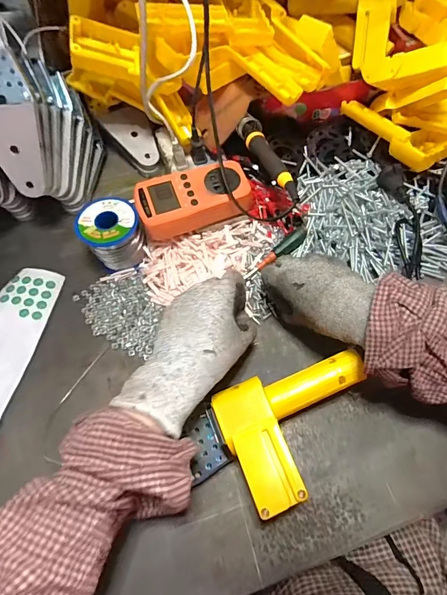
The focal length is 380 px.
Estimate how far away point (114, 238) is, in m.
0.41
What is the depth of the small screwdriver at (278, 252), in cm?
45.0
